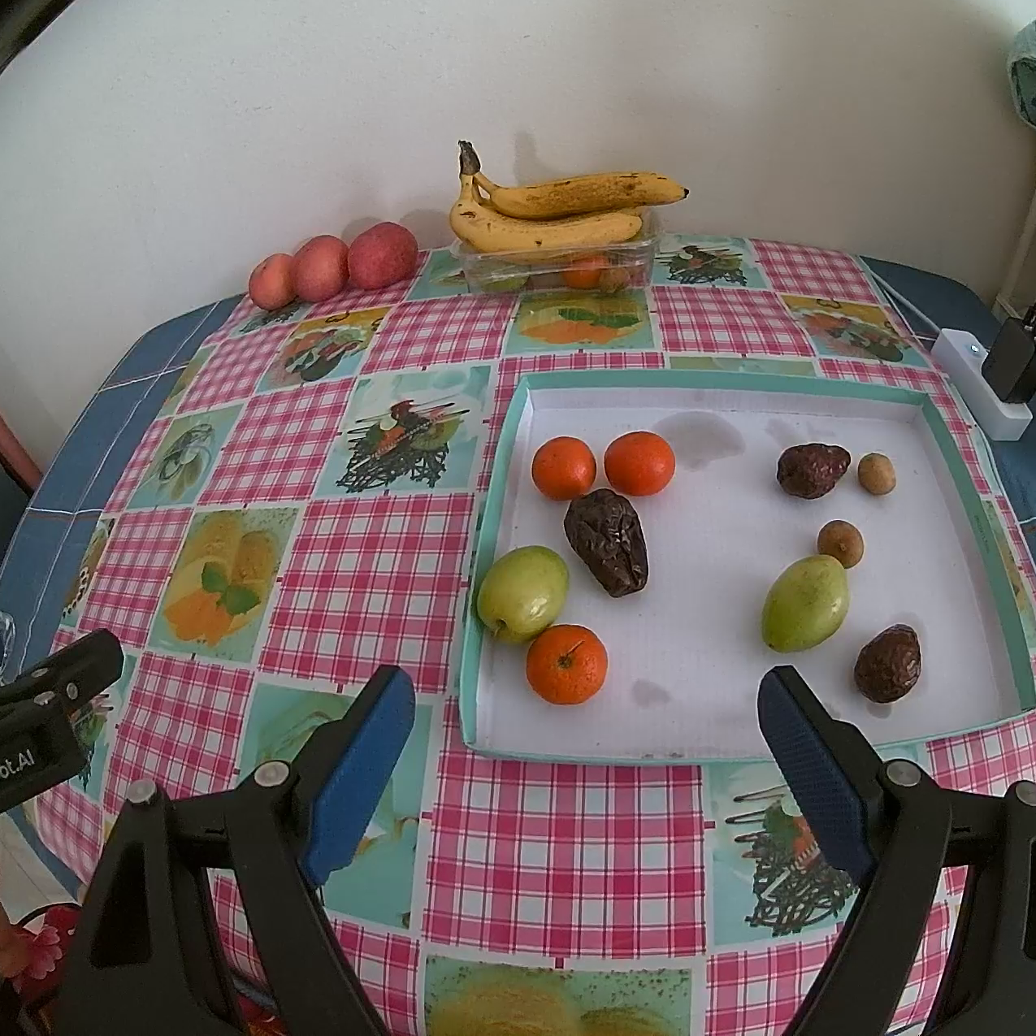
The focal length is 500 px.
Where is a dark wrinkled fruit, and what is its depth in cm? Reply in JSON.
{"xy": [609, 539], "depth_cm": 23.9}
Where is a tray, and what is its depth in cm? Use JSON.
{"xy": [496, 565], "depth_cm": 22.7}
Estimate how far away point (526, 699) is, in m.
0.23
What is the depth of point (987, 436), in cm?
30.3
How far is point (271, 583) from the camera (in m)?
0.27
